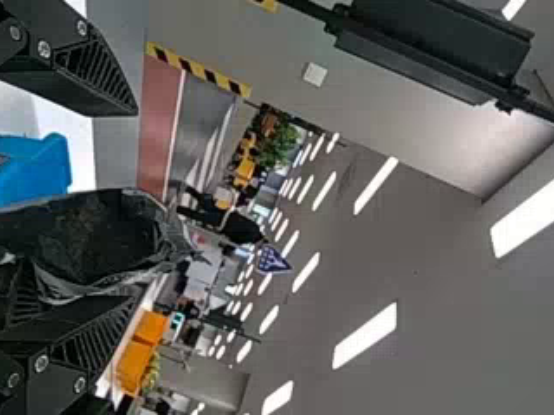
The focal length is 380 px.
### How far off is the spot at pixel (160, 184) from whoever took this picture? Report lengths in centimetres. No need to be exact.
468

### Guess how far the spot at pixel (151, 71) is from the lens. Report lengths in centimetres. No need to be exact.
302

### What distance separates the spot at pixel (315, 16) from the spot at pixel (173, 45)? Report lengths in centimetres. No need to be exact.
138

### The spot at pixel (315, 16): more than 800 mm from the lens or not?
yes

